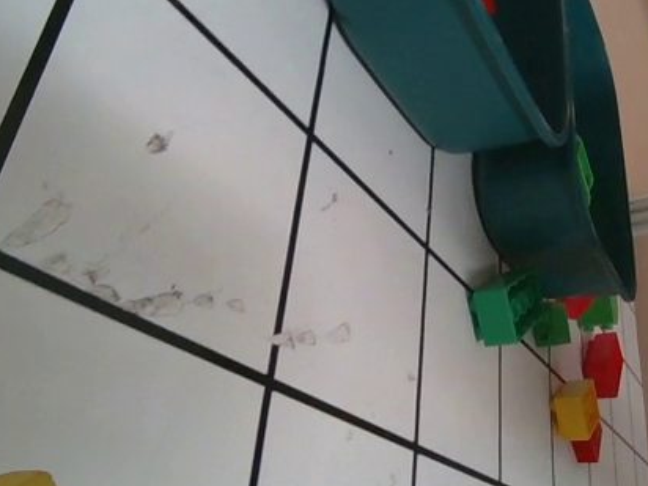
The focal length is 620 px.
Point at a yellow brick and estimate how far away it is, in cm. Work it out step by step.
Location: (574, 411)
Endpoints: (570, 383), (582, 441)
Size in the image = sqrt((582 - 570)^2 + (441 - 383)^2) = 59 px
Real size: about 4.4 cm
Depth = focal length * real size / size in the image = 620 * 4.4 / 59 = 46.2 cm
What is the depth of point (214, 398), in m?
0.180
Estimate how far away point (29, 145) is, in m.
0.144
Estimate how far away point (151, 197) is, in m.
0.172
